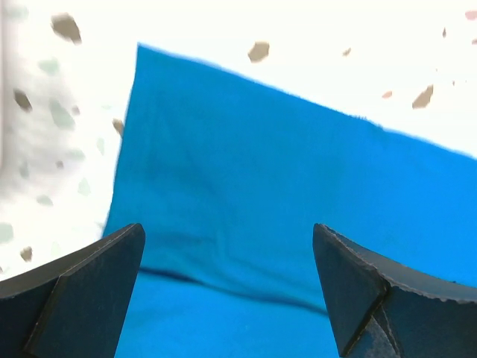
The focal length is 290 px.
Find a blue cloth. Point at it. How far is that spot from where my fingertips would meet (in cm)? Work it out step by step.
Where the fingertips would meet: at (227, 229), depth ≈ 14.8 cm
Blue cloth: at (232, 164), depth ≈ 22.9 cm
Forward = object depth - fingertip depth = 22.9 - 14.8 = 8.1 cm
Right of the fingertips ≈ 0.0 cm
Down from the fingertips ≈ -3.8 cm
Distance = √(forward² + right² + down²) = √(8.1² + 0.0² + (-3.8)²) = 8.9 cm
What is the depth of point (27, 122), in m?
0.203
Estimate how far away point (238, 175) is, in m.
0.232
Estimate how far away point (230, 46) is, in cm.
20.7
